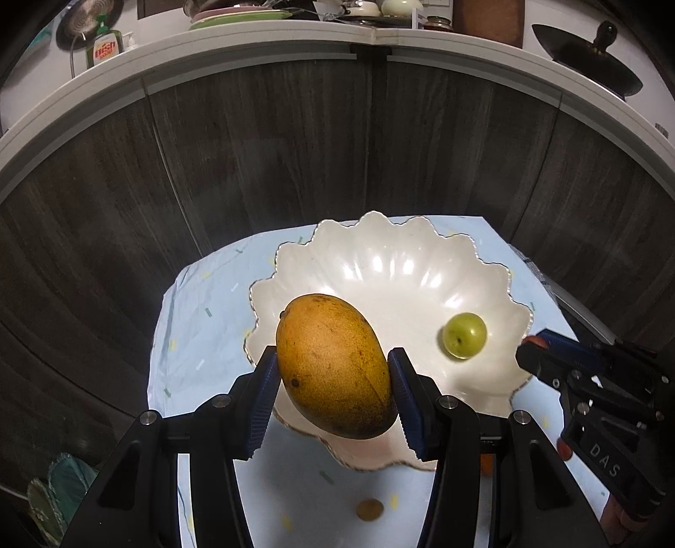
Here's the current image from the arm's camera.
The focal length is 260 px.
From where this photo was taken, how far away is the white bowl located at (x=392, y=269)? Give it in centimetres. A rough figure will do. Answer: Approximately 32 cm
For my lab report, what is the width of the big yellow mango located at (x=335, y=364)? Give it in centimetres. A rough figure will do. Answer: Approximately 5 cm
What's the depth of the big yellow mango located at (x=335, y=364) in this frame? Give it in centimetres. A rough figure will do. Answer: Approximately 10 cm
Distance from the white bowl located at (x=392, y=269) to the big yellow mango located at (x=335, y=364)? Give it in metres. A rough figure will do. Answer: Approximately 0.24 m
